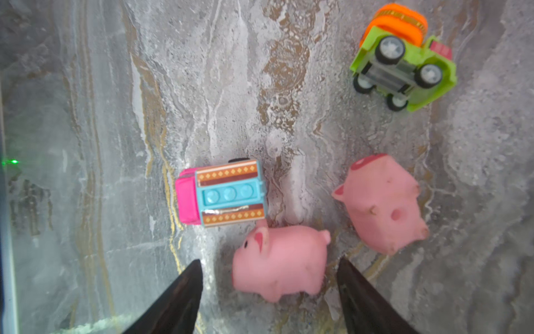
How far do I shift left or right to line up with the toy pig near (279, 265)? 0.5 centimetres right
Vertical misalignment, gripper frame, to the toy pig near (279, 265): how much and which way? 1.6 centimetres up
